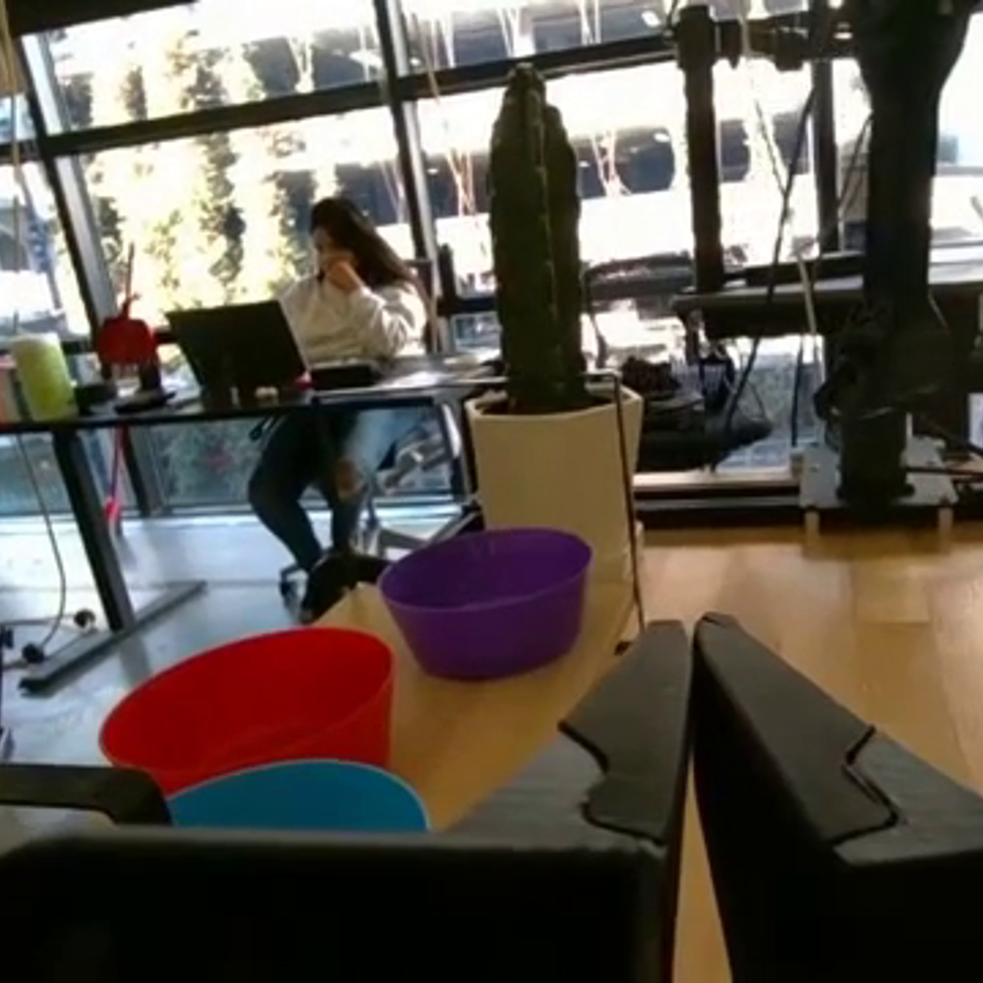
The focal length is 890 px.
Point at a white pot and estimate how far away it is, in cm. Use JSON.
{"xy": [555, 468], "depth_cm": 63.2}
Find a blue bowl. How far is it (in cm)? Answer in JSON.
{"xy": [312, 795], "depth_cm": 32.9}
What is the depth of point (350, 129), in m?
3.281
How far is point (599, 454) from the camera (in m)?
0.635
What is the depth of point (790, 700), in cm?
7.9
